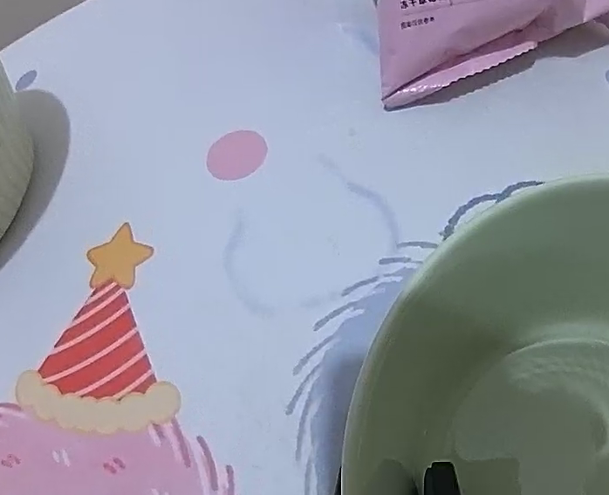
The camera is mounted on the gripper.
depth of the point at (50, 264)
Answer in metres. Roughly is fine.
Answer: 0.21 m
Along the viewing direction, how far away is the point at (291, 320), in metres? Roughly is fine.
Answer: 0.18 m
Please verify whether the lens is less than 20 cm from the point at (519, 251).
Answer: yes
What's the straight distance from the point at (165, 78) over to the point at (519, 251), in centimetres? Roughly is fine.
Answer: 19 cm
